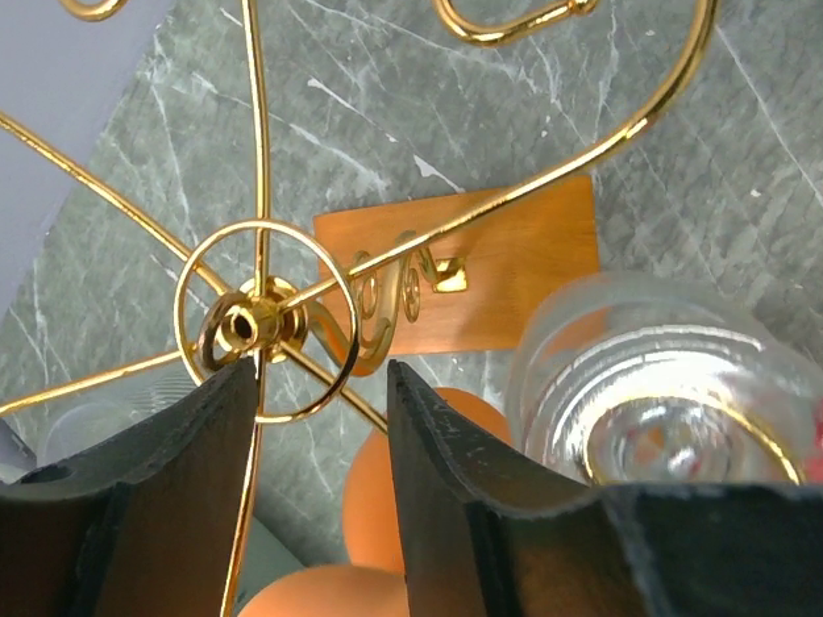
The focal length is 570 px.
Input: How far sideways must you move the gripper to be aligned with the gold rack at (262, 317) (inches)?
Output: Left by 0.6 in.
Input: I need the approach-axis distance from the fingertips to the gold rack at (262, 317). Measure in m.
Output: 0.012 m.
